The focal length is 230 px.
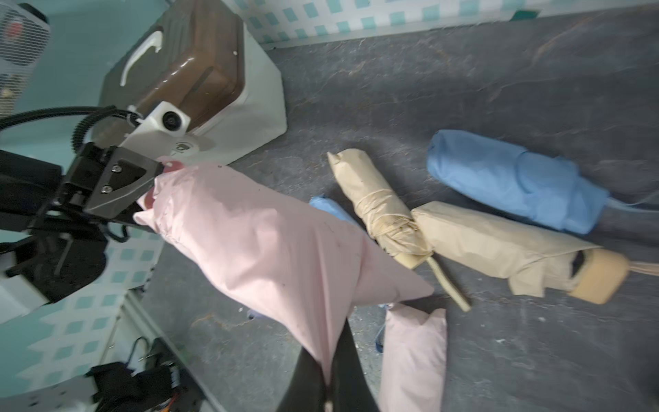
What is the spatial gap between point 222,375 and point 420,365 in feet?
1.236

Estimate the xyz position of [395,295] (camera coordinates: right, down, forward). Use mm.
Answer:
(34, 43, 110)

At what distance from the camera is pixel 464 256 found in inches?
10.69

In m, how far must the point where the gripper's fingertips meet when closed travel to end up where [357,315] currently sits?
0.281

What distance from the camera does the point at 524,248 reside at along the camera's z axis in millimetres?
237

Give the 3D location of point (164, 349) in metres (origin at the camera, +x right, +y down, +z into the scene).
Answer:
(-0.359, 0.315, 0.519)

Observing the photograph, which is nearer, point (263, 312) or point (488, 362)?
point (263, 312)

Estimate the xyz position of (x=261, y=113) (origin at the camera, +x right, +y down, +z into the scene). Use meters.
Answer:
(-0.118, -0.151, 0.434)

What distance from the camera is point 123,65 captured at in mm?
446

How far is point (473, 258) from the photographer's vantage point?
0.268 meters

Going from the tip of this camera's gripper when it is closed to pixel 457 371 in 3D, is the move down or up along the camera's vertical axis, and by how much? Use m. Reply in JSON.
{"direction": "down", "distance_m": 0.143}

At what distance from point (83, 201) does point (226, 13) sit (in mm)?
361

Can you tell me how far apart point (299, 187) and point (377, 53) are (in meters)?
0.285

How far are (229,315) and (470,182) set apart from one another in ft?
1.564

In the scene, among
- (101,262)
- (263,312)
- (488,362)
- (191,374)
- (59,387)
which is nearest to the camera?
(263,312)

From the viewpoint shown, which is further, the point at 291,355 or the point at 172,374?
the point at 172,374

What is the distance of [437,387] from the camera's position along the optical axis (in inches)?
10.10

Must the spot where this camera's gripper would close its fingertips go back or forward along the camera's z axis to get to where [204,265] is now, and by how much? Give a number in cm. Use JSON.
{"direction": "forward", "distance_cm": 2.2}

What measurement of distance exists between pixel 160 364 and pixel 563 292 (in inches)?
27.52

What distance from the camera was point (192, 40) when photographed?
0.329m

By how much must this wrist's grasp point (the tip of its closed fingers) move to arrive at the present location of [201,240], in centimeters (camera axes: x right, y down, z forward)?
(-6.6, -3.0, 2.8)

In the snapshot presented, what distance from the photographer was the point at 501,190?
0.265 m

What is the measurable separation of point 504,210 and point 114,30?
2.693 ft

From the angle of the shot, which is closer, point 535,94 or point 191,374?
point 535,94

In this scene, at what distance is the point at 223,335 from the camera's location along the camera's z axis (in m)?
0.459

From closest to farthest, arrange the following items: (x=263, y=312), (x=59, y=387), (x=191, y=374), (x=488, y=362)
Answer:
(x=263, y=312), (x=488, y=362), (x=59, y=387), (x=191, y=374)

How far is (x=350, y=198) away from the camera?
1.137 ft
